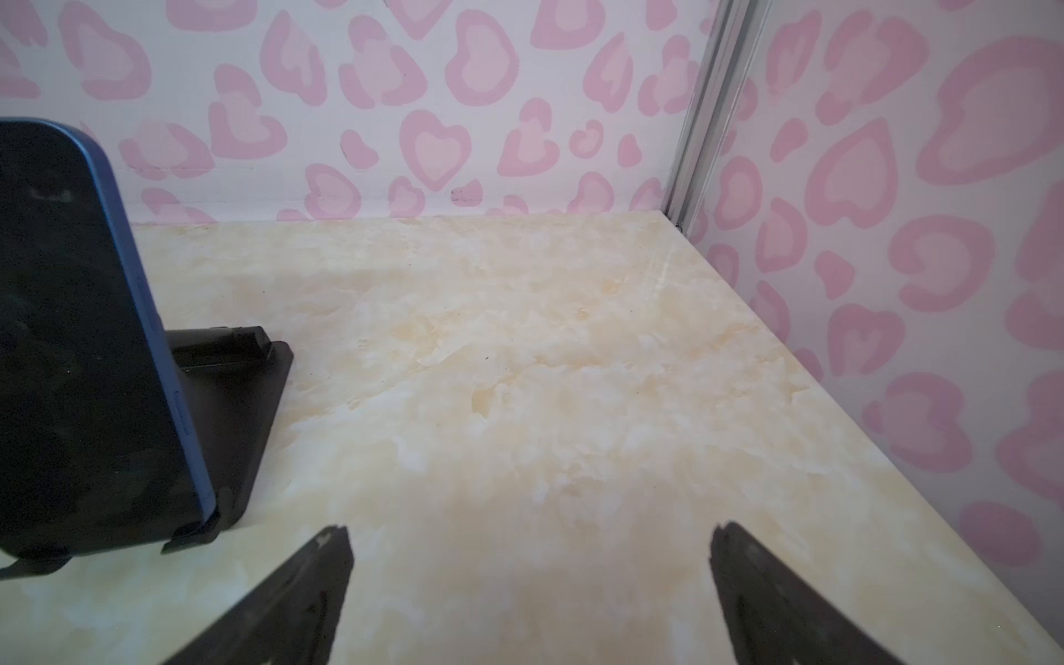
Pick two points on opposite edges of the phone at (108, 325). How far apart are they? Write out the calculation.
True size ≈ 13.9 cm
Endpoints: (108, 162), (108, 548)
Size in pixels = 548 − 162 = 386 px
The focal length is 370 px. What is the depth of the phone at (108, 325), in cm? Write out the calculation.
Distance from the camera = focal length × true size ÷ size in pixels = 370 × 13.9 ÷ 386 = 13.3 cm
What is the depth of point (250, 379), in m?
0.23
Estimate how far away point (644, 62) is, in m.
0.38
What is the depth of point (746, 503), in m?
0.20
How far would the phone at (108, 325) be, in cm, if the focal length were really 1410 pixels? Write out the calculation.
Distance from the camera = focal length × true size ÷ size in pixels = 1410 × 13.9 ÷ 386 = 50.8 cm
